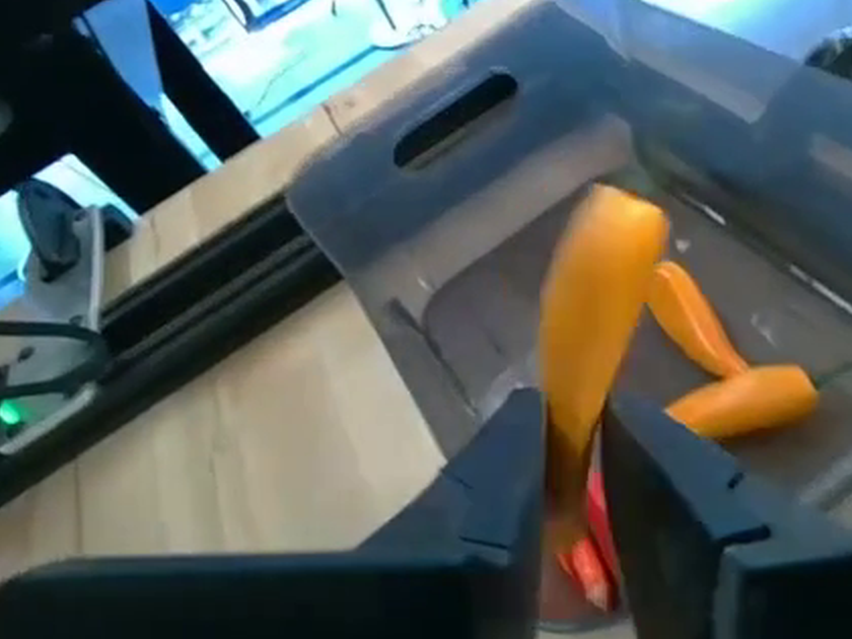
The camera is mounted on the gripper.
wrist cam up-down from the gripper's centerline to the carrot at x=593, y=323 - 0.020 m up
